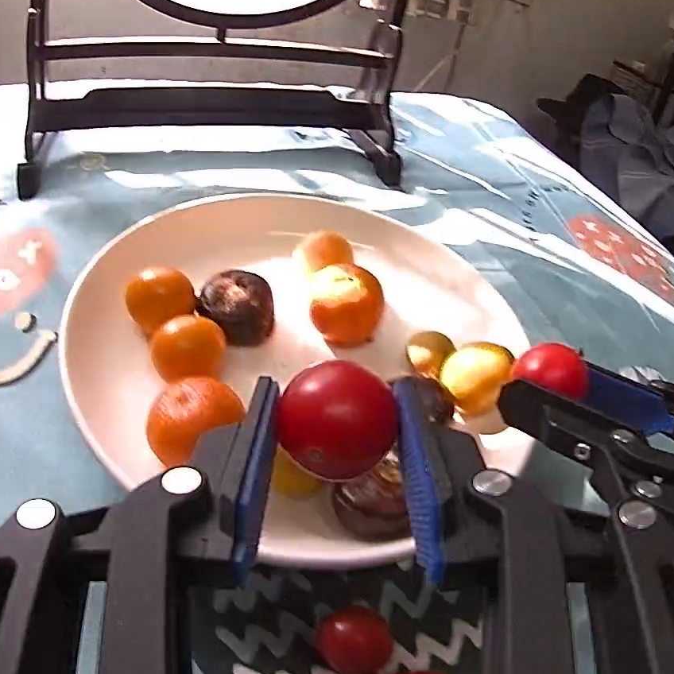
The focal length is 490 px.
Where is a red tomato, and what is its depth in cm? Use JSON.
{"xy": [338, 420], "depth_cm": 10.3}
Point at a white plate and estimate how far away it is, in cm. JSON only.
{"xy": [96, 396], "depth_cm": 19.8}
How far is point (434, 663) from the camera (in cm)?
15.1
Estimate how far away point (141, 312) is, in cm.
24.2
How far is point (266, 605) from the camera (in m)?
0.163
